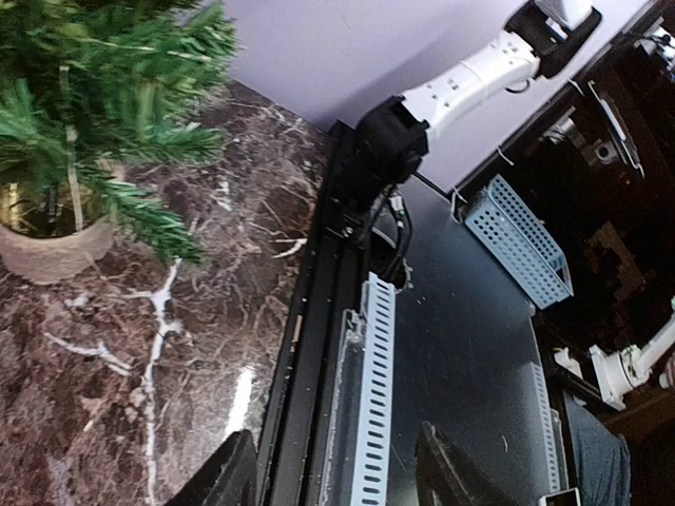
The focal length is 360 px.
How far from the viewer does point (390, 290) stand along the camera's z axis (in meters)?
0.441

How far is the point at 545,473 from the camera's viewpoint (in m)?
0.404

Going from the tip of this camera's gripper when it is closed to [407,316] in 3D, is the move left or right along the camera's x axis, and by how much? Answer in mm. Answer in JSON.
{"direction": "right", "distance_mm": 93}

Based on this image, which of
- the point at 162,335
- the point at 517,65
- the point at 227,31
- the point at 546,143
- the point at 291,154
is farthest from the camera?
the point at 546,143

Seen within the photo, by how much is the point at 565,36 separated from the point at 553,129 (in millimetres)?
262

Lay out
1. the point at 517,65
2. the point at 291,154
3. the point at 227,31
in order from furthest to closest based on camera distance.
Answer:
the point at 291,154 → the point at 517,65 → the point at 227,31

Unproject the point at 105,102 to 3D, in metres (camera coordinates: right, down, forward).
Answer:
(-0.093, -0.063, 0.122)

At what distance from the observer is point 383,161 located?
40.7 cm

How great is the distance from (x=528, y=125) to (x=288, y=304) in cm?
55.8

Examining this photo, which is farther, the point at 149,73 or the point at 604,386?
the point at 604,386

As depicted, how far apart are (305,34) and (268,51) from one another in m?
0.074

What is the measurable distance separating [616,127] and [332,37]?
51.2 centimetres

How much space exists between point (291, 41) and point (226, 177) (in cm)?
33.0

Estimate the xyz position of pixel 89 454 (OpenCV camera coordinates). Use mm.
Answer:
(-154, 129, 173)

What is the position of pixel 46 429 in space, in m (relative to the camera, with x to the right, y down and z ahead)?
(-0.182, 0.113, 0.165)

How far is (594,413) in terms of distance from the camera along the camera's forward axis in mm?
629

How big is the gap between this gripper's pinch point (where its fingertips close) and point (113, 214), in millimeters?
180

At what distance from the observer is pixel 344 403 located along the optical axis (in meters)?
0.308

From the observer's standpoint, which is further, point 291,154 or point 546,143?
point 546,143

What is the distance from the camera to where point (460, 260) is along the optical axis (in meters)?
0.597

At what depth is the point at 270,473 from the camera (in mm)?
239

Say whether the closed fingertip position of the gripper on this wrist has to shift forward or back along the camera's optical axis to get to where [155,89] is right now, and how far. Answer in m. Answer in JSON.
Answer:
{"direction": "forward", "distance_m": 0.026}

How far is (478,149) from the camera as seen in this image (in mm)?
653

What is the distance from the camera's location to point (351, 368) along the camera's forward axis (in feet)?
1.105

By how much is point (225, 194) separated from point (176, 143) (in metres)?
0.141

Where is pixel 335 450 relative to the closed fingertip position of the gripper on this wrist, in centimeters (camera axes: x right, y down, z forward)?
(0.4, 11.1, 18.3)

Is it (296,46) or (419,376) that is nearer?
(419,376)
